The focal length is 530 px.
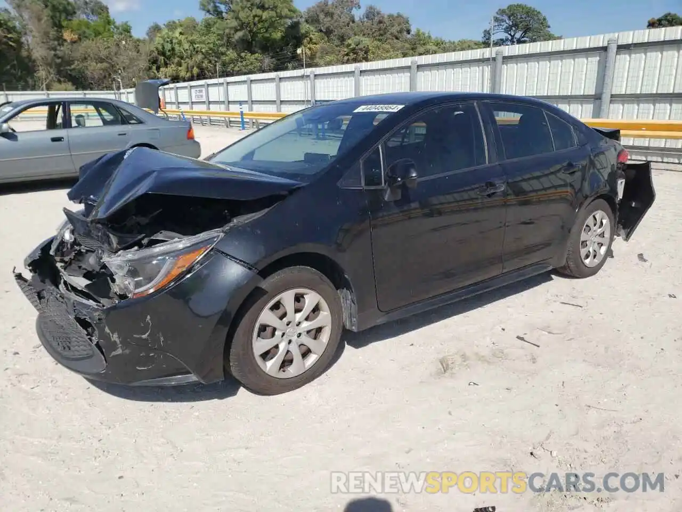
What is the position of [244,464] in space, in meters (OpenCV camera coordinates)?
(-0.46, 1.00, 2.54)

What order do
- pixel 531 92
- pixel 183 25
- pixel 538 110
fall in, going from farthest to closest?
pixel 183 25 > pixel 531 92 > pixel 538 110

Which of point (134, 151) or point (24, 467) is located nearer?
point (24, 467)

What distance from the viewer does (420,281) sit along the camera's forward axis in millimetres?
3441

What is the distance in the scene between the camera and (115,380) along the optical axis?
271 centimetres

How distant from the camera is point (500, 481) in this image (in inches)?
95.0

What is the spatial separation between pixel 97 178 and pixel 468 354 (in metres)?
2.67

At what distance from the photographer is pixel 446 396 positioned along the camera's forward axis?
120 inches

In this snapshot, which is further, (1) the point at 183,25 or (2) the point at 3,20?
(1) the point at 183,25

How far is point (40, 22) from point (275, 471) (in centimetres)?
7559

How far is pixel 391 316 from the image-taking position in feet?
11.1

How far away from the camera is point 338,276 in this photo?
3172mm

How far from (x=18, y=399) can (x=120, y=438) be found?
2.62 ft

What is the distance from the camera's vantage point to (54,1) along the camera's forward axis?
7119cm

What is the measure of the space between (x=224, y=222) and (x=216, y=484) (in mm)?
1303

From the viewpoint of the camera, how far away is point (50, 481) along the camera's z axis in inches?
95.3

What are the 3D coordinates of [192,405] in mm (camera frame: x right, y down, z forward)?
(-844, 847, 3002)

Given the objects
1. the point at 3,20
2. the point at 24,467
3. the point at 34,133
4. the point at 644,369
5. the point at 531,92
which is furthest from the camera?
the point at 3,20

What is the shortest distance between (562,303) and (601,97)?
358 inches

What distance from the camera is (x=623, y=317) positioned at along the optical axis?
402 cm

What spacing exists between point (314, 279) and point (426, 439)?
3.41ft

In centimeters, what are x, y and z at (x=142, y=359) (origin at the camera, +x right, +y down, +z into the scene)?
(-100, 52, 266)

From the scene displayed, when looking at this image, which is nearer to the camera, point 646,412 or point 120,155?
point 646,412
